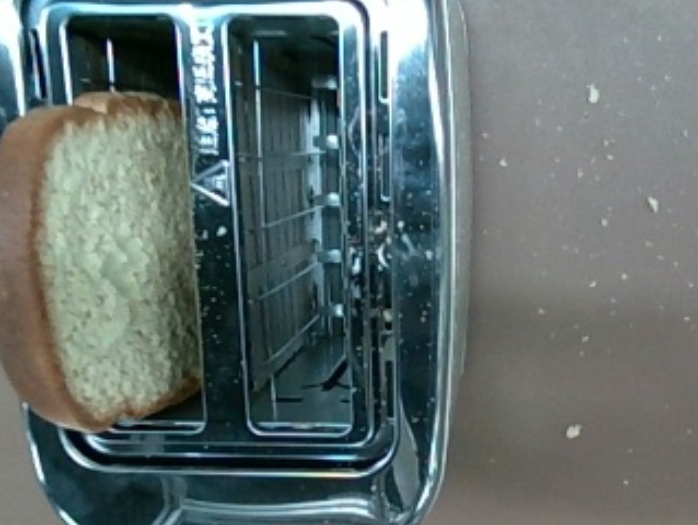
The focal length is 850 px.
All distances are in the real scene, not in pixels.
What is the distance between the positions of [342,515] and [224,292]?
88 mm

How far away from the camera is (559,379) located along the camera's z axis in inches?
18.08

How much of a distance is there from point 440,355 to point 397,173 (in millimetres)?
63

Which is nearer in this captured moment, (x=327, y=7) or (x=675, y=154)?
(x=327, y=7)

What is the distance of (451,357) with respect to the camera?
31.4 centimetres

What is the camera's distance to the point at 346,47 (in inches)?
10.81

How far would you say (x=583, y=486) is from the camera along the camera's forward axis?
18.34 inches

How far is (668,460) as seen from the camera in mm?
455

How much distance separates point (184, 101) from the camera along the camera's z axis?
285 mm

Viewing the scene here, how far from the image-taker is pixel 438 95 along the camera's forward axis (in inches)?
10.76

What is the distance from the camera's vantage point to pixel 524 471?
18.52 inches

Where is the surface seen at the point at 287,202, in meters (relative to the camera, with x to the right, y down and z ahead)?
(-0.022, -0.022, 0.329)

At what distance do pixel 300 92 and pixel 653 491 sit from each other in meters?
0.30

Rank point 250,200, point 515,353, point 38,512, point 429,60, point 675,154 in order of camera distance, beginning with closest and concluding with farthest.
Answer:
point 429,60
point 250,200
point 675,154
point 515,353
point 38,512

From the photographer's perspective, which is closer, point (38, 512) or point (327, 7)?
point (327, 7)

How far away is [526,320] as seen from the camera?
45.8cm

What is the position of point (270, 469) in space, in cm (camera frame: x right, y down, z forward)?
(-2.7, 7.2, 29.9)

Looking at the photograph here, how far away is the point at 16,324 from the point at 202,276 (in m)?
0.06

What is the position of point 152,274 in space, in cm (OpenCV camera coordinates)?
(-6.4, 0.5, 29.5)

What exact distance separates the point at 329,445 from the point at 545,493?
224mm

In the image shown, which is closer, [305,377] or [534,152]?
[305,377]

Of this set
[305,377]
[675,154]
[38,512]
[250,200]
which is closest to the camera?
[250,200]

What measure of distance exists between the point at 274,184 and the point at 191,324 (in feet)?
0.19
